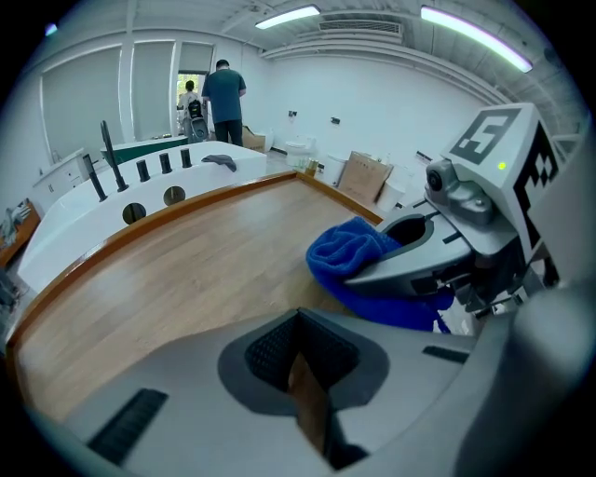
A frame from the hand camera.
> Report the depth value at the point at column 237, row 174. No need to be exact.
Depth: 73 centimetres.
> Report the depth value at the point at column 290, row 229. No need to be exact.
Depth: 18 centimetres.
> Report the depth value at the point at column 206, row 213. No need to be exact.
Depth: 17 centimetres.
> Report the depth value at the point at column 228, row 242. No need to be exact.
Depth: 15 centimetres.
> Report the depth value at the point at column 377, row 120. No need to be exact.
Depth: 190 centimetres.
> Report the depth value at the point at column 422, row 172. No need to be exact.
Depth: 188 centimetres.
